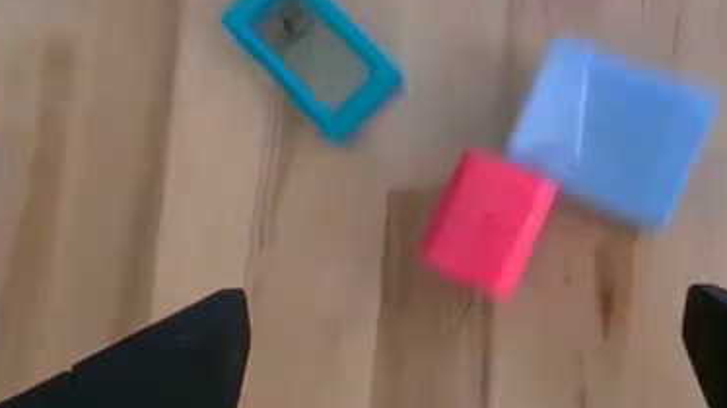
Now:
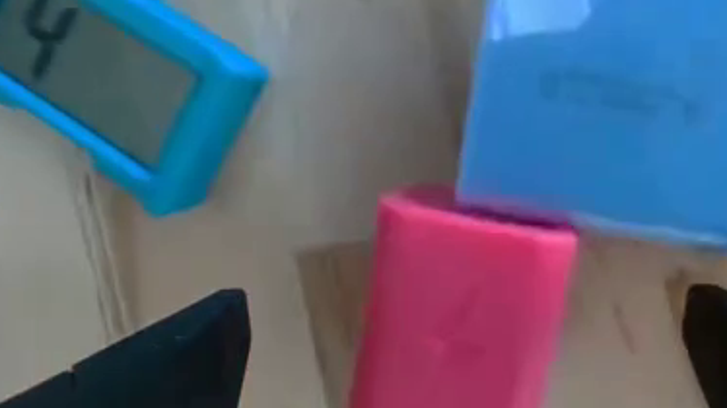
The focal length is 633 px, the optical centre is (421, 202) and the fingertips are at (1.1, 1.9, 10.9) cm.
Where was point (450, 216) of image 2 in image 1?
[498, 163]
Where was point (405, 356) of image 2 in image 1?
[456, 227]
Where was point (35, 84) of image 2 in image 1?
[278, 53]
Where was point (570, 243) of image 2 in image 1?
[553, 192]
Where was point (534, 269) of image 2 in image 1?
[532, 200]
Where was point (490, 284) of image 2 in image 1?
[509, 201]
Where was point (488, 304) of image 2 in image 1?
[505, 210]
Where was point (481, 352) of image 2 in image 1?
[495, 233]
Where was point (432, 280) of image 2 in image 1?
[481, 192]
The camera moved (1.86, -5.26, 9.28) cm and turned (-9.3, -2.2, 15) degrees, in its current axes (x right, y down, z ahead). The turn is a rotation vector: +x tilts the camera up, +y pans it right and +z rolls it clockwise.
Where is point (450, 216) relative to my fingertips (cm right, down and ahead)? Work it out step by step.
Match in image 1: (498, 163)
Lens distortion: small
With the camera's turn undone = (498, 163) rotated by (9.3, 2.2, -15) degrees = (498, 36)
Parallax in y = 36 - 216 = -180 px
Pixels from centre = 36 - 202 = -166 px
Depth = (focal length × move down - pixels from centre × move ahead) / parallax = (633 × (-5.26) - (-166) × 9.28) / (-180) = (-3329.58 - (-1540.48)) / (-180) = -1789.1 / (-180) = 9.9 cm
Right of the camera = (x - centre x) × depth / focal length = (450 - 421) × 9.9 / 633 = 0.5 cm
Down from the camera = (y - centre y) × depth / focal length = (216 - 202) × 9.9 / 633 = 0.2 cm
From the fingertips = (right, down, depth) - fingertips = (0.5, 0.2, 9.9) - (1.1, 1.9, 10.9) = (-0.6, -1.7, -1.0) cm
Would the fingertips close on that exact spot? no
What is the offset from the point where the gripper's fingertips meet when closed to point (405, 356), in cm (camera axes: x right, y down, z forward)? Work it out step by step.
Match in image 1: (456, 227)
Lens distortion: small
With the camera's turn undone = (456, 227) rotated by (9.3, 2.2, -15) degrees = (472, 112)
Parallax in y = 112 - 356 = -244 px
Pixels from centre = 112 - 202 = -90 px
Depth = (focal length × move down - pixels from centre × move ahead) / parallax = (633 × (-5.26) - (-90) × 9.28) / (-244) = (-3329.58 - (-835.2)) / (-244) = -2494.38 / (-244) = 10.2 cm
Right of the camera = (x - centre x) × depth / focal length = (405 - 421) × 10.2 / 633 = -0.3 cm
Down from the camera = (y - centre y) × depth / focal length = (356 - 202) × 10.2 / 633 = 2.5 cm
From the fingertips = (right, down, depth) - fingertips = (-0.3, 2.5, 10.2) - (1.1, 1.9, 10.9) = (-1.4, 0.6, -0.7) cm
Would the fingertips close on that exact spot? yes
